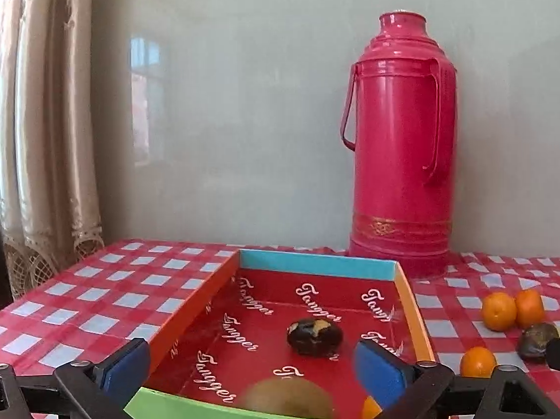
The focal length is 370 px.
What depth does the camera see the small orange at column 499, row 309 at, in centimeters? The small orange at column 499, row 309 sits about 28 centimeters away.
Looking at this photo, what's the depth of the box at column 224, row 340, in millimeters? About 292 millimeters from the camera.
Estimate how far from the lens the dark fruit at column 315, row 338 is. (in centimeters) It's about 25 centimeters away.
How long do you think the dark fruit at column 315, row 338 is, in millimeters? 41 millimeters.
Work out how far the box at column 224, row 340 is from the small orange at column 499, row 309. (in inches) Roughly 10 inches.
